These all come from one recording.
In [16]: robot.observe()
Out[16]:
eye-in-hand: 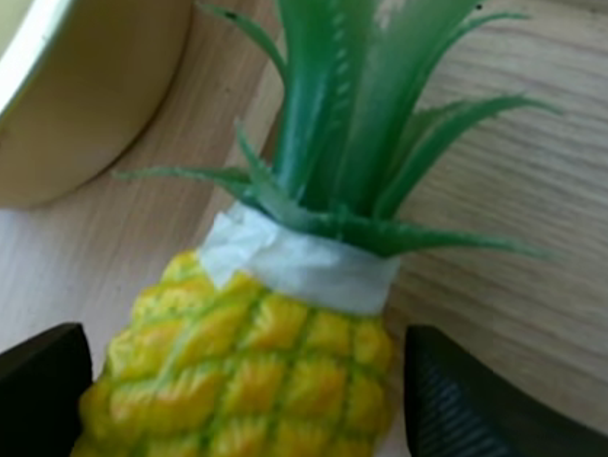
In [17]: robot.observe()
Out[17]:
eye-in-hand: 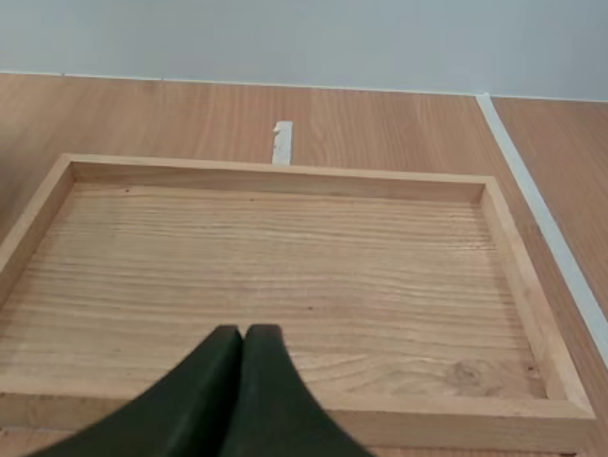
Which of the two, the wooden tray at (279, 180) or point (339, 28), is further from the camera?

Point (339, 28)

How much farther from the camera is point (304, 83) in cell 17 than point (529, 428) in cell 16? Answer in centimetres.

39.0 centimeters

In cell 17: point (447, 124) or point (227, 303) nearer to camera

Point (227, 303)

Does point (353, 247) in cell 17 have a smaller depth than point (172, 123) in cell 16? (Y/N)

N

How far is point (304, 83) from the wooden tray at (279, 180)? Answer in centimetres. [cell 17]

15.9 centimeters

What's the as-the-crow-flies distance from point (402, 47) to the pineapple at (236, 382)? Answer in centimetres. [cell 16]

6.1 centimeters

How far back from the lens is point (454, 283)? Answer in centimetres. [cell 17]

28.9 centimeters

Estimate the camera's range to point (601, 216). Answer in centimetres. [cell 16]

12.6 centimeters

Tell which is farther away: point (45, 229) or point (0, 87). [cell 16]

Point (45, 229)

